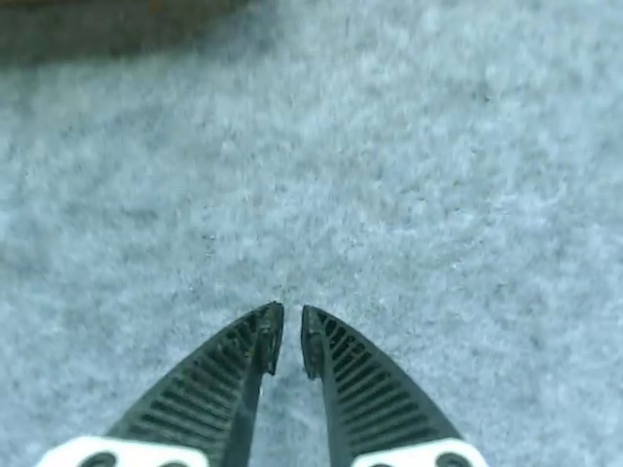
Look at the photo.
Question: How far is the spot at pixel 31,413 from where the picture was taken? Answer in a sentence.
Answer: Along the camera's viewing axis, the spot at pixel 31,413 is 13.7 cm out.

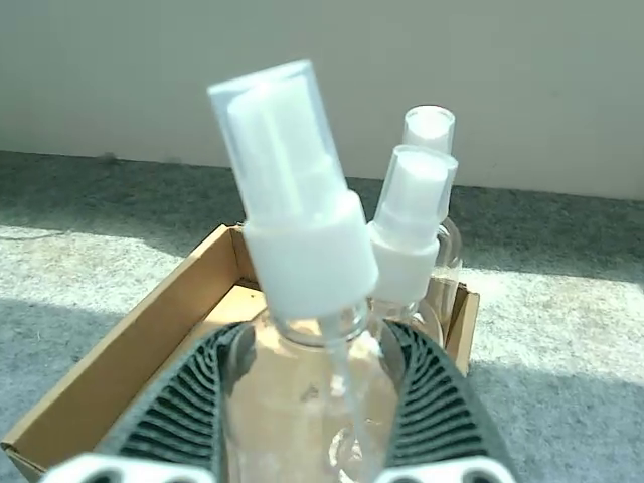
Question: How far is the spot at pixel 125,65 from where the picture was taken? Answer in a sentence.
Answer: Along the camera's viewing axis, the spot at pixel 125,65 is 37.1 cm out.

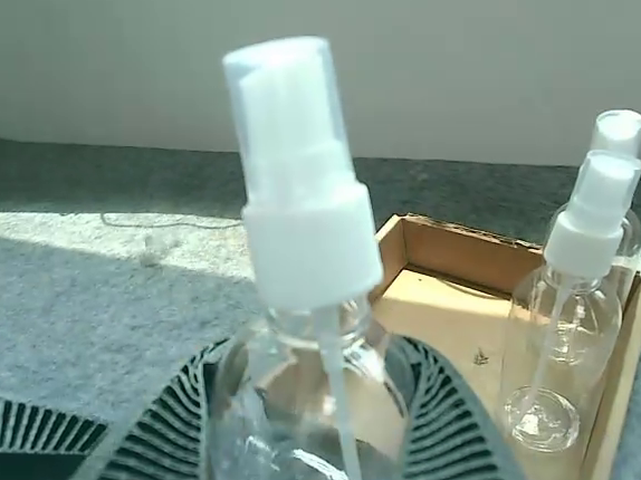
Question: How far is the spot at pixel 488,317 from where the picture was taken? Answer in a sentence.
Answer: Along the camera's viewing axis, the spot at pixel 488,317 is 30.5 cm out.

